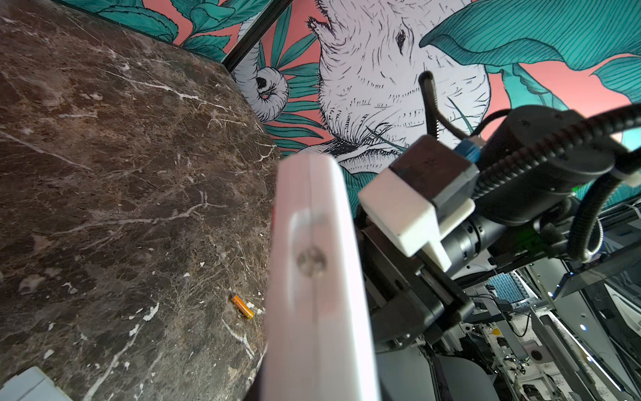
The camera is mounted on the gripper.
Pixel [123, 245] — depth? 267 millimeters
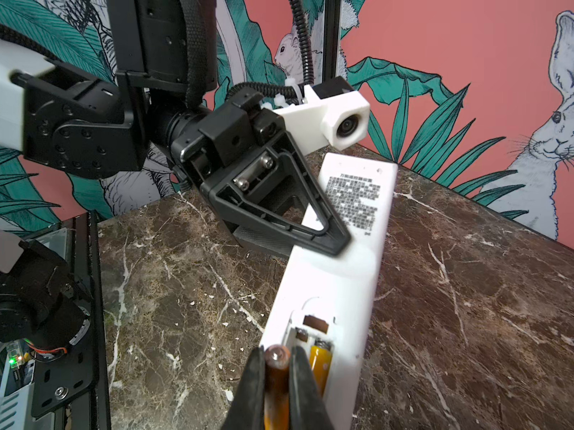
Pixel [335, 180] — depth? 159 millimeters
